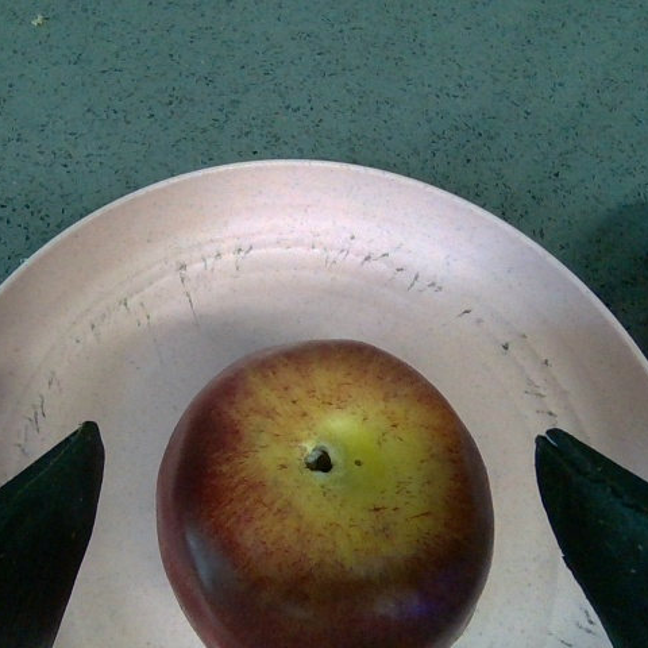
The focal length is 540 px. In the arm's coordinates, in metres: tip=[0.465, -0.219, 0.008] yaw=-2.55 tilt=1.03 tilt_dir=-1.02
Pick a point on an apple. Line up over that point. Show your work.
Apple: at (327, 493)
Going straight down, the gripper lands at: (309, 449)
Gap right in the picture ≈ 0.003 m
Gap up in the picture ≈ -0.008 m
Picture right, in the arm's axes = (cos(yaw), sin(yaw)) = (cos(-2.55), sin(-2.55)) = (-0.830, -0.558)
Picture up, in the arm's axes = (-sin(yaw), cos(yaw)) = (0.558, -0.830)
Move = gap right * picture right + gap up * picture up = 0.003 * (-0.830, -0.558) + (-0.008) * (0.558, -0.830) = (-0.007, 0.005) m
New position = tip + move = (0.465, -0.219) + (-0.007, 0.005) = (0.458, -0.214) m
Length of the move = sqrt((-0.007)^2 + 0.005^2) = 0.009 m
Already lined up (within 0.02 m)? 0.009 < 0.02, so yes
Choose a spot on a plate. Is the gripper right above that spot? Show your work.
Plate: at (239, 270)
Going straight down, the gripper lands at: (309, 449)
Gap right in the picture ≈ -0.014 m
Gap up in the picture ≈ 0.084 m
Picture right, in the arm's axes = (cos(yaw), sin(yaw)) = (cos(-2.55), sin(-2.55)) = (-0.830, -0.558)
Picture up, in the arm's axes = (-sin(yaw), cos(yaw)) = (0.558, -0.830)
Move = gap right * picture right + gap up * picture up = -0.014 * (-0.830, -0.558) + 0.084 * (0.558, -0.830) = (0.058, -0.062) m
New position = tip + move = (0.465, -0.219) + (0.058, -0.062) = (0.523, -0.281) m
Length of the move = sqrt(0.058^2 + (-0.062)^2) = 0.085 m
Lined up (within 0.02 m)? 0.085 >= 0.02, so no
